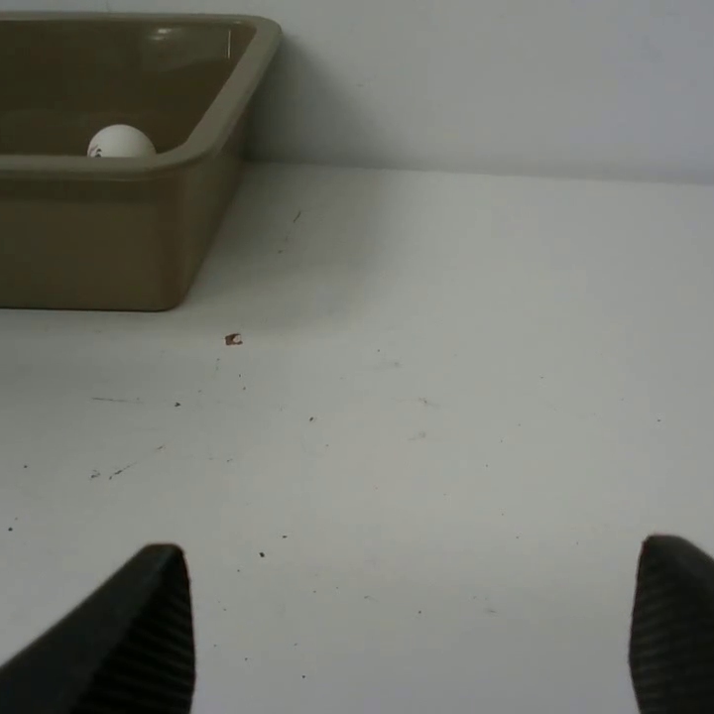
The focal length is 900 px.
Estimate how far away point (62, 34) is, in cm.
54.3
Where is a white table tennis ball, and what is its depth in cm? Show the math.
Location: (119, 137)
Endpoints: (90, 140), (151, 140)
Size in pixels = 151 − 90 = 61 px
True size ≈ 3.5 cm
Distance = focal length × true size ÷ size in pixels = 900 × 3.5 ÷ 61 = 51.6 cm
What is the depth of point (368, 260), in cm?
48.9
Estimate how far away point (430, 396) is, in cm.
39.0
